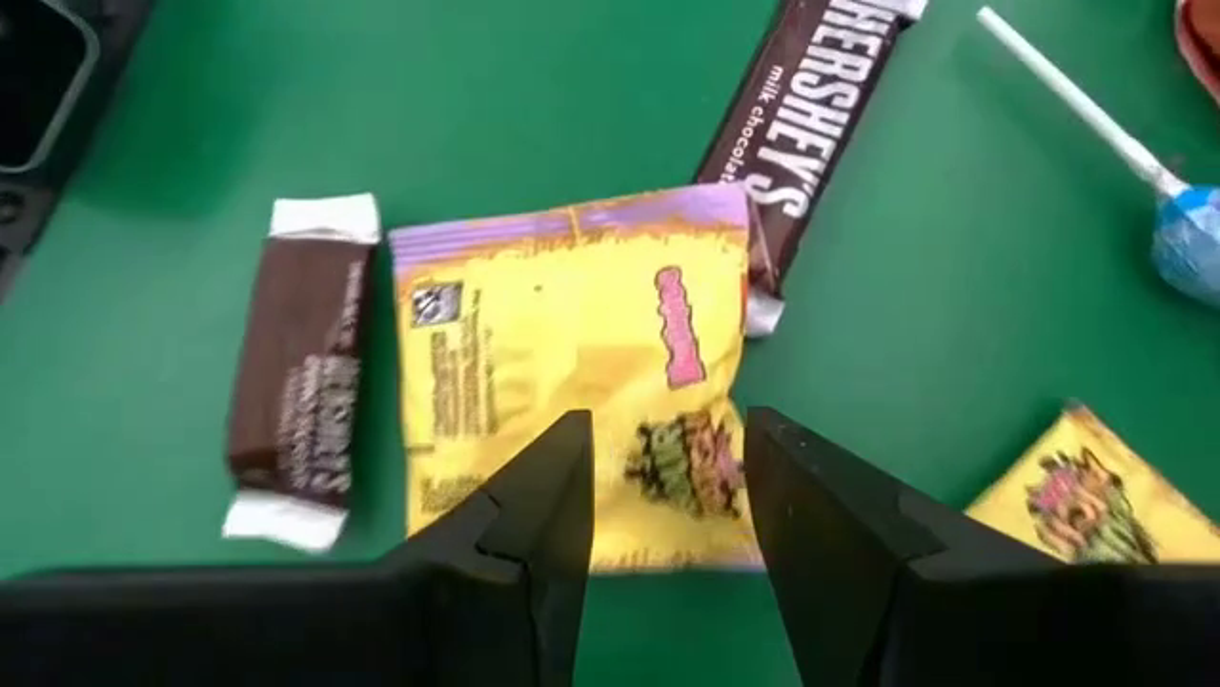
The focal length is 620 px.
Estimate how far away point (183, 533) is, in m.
0.146
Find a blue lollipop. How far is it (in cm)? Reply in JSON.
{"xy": [1180, 241], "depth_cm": 11.5}
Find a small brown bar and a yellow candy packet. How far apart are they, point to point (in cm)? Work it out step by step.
Small brown bar: pixel (305, 373), depth: about 13.3 cm
Yellow candy packet: pixel (570, 363), depth: about 12.1 cm
Gap in the image plane: about 5.8 cm
Depth gap = 13.3 - 12.1 = 1.2 cm
Total distance = sqrt(gap in the image plane^2 + depth gap^2) = sqrt(5.8^2 + 1.2^2) = 5.9 cm
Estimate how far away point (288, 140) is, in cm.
15.8
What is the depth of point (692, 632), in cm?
12.6
